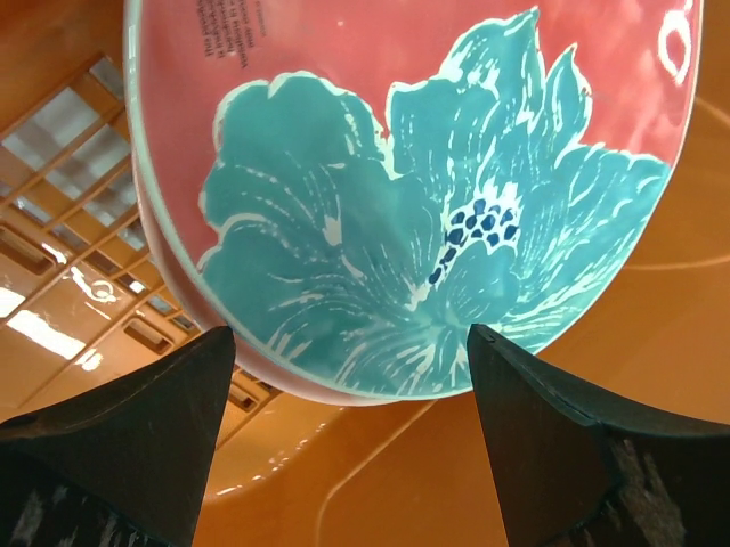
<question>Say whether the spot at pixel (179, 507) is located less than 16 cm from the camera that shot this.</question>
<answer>Yes.</answer>
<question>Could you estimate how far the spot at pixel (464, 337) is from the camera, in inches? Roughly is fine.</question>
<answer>About 7 in from the camera.</answer>
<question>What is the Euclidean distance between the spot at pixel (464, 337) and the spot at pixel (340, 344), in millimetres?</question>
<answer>Looks like 57 mm.</answer>
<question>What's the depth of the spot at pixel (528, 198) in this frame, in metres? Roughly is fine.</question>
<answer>It's 0.19 m away.</answer>
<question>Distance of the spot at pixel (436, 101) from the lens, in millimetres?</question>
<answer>I'd estimate 154 mm.</answer>
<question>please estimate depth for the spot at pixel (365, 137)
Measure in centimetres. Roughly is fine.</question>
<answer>15 cm.</answer>
